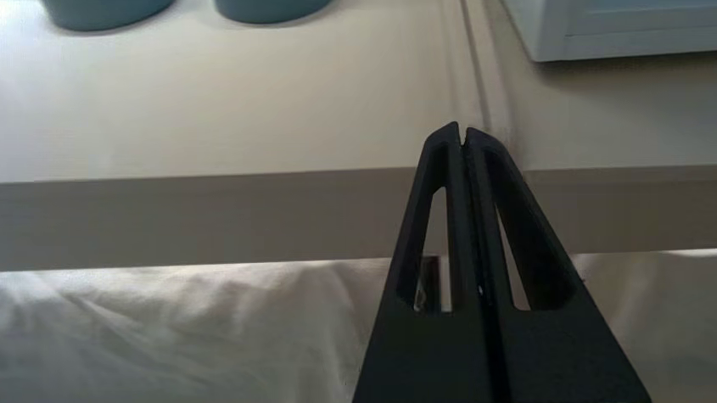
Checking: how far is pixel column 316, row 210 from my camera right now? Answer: Around 38.7 cm.
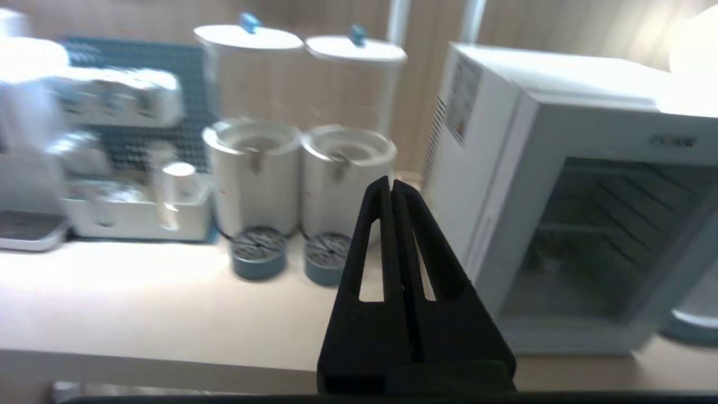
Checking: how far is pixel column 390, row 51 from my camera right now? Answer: Around 68.3 cm.
